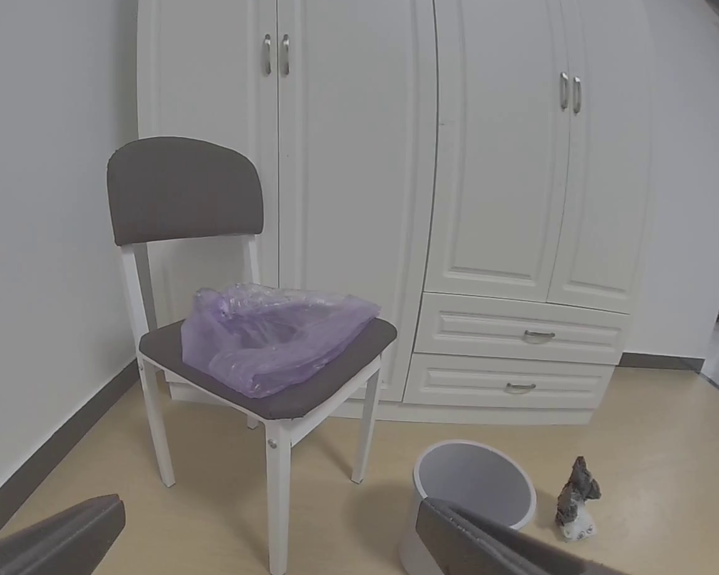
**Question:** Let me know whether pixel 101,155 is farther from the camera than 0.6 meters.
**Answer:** yes

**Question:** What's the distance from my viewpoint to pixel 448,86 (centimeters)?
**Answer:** 80.2

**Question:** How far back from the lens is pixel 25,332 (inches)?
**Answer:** 20.4

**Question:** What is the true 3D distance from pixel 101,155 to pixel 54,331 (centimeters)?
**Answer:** 61.5

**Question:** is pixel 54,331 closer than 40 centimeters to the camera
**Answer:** no

